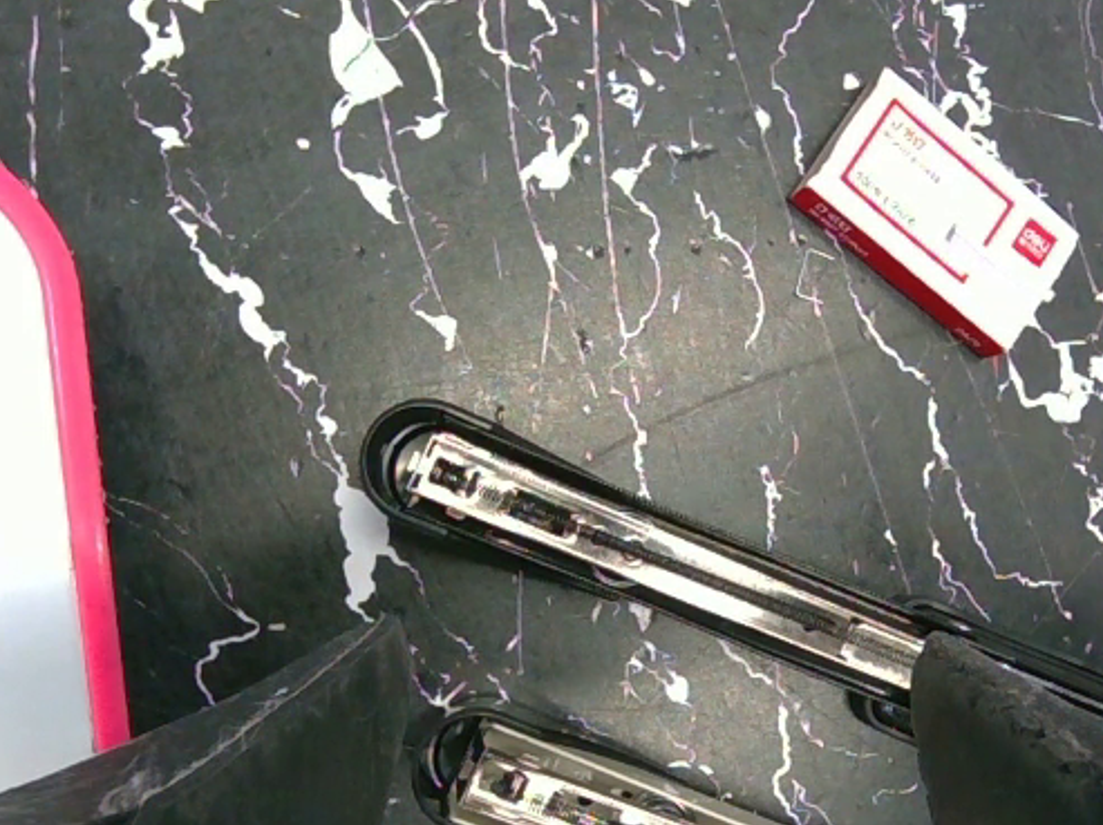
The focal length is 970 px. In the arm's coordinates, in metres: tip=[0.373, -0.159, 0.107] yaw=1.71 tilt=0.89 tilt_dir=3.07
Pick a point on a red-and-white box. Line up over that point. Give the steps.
Red-and-white box: at (904, 191)
Going straight down, the gripper lands at: (563, 599)
Gap right in the picture ≈ 0.083 m
Gap up in the picture ≈ 0.101 m
Picture right, in the arm's axes = (cos(yaw), sin(yaw)) = (cos(1.71), sin(1.71)) = (-0.139, 0.990)
Picture up, in the arm's axes = (-sin(yaw), cos(yaw)) = (-0.990, -0.139)
Move = gap right · picture right + gap up · picture up = 0.083 · (-0.139, 0.990) + 0.101 · (-0.990, -0.139) = (-0.112, 0.068) m
Target = tip + move = (0.373, -0.159) + (-0.112, 0.068) = (0.261, -0.091) m
Length of the move = √((-0.112)² + 0.068²) = 0.131 m
Lined up before moving (within 0.02 m)? 0.131 ≥ 0.02, so no
